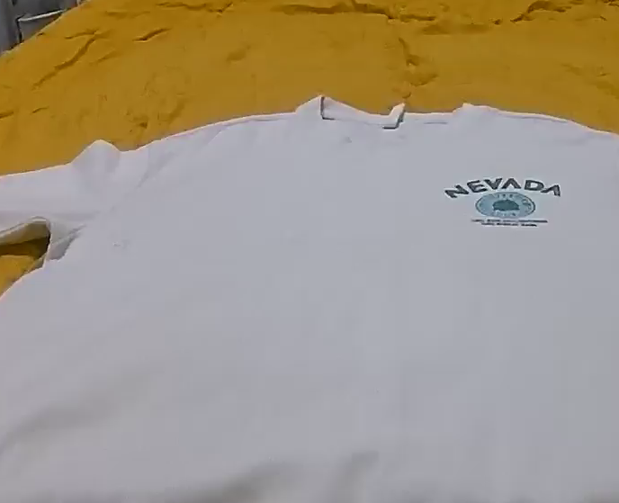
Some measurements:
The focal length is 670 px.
**Question:** How far from the camera would you say the spot at pixel (180, 381) is, in inches? Reply in plain English.
**Answer:** Looking through the camera, the spot at pixel (180, 381) is about 13.7 inches away.

**Question:** What is the direct line distance between the spot at pixel (141, 27) and the spot at pixel (212, 411), in inches? Reply in plain English.
**Answer:** The spot at pixel (141, 27) and the spot at pixel (212, 411) sit about 40.4 inches from each other.

**Question:** How much is the distance from the spot at pixel (356, 468) to the spot at pixel (507, 27), in inches? Reply in plain English.
**Answer:** A string stretched from the spot at pixel (356, 468) to the spot at pixel (507, 27) would measure 35.5 inches.

**Question:** How far away does the spot at pixel (6, 37) sit from the point where this was shot, in inches? Reply in plain English.
**Answer:** The distance between the lens and the spot at pixel (6, 37) is 75.5 inches.

**Question:** Compare the depth of the spot at pixel (257, 228) and the spot at pixel (141, 27). Which is farther? Reply in plain English.
**Answer:** Comparing the spot at pixel (257, 228) with the spot at pixel (141, 27), the object at greater depth is the spot at pixel (141, 27).

